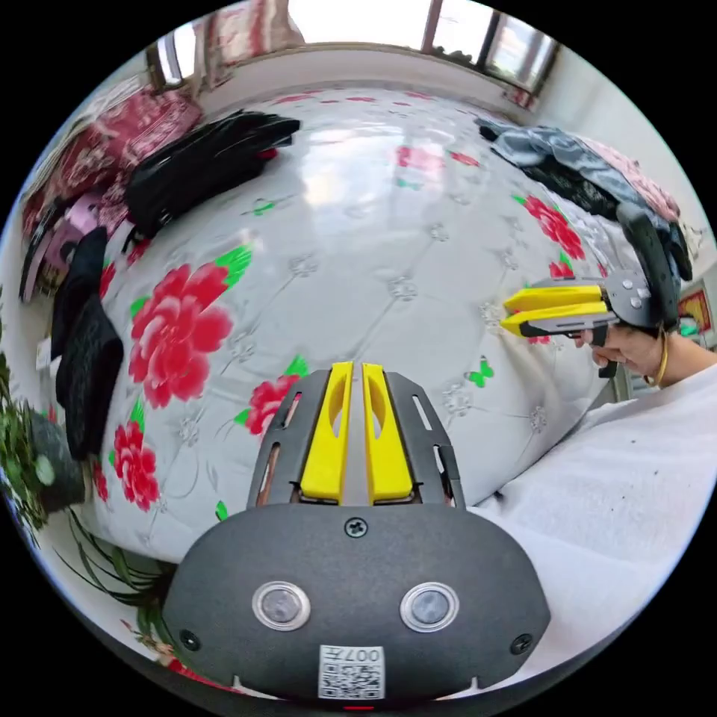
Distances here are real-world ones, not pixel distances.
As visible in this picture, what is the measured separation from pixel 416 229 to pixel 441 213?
0.07 metres

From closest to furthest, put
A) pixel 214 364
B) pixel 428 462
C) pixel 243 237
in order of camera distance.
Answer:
pixel 428 462
pixel 214 364
pixel 243 237

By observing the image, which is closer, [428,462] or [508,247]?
[428,462]

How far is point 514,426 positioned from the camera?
19.1cm

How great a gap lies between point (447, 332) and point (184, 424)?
0.32m

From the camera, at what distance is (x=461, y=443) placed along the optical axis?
18.7 cm

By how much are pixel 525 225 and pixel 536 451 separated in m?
0.39

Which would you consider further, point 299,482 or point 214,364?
point 214,364

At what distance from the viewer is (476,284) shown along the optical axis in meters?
0.23

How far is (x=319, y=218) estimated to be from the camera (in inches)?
9.70

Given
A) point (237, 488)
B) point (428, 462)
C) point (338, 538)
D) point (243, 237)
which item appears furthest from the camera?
point (243, 237)

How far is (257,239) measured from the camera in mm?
235

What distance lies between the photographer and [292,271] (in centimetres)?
22.5

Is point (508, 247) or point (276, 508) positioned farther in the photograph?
point (508, 247)

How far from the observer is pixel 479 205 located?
27.4 centimetres

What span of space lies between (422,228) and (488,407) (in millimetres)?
245

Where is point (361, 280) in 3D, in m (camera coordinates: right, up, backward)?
(0.002, 0.094, -0.225)

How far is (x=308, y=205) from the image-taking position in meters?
0.25

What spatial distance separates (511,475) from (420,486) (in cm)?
20.8

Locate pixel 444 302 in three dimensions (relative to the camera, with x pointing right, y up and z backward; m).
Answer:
(0.097, 0.070, -0.224)

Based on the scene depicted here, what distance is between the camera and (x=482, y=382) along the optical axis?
20.3 centimetres

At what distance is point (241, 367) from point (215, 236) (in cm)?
22.1

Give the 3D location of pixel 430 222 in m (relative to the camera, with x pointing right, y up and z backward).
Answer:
(0.102, 0.206, -0.254)
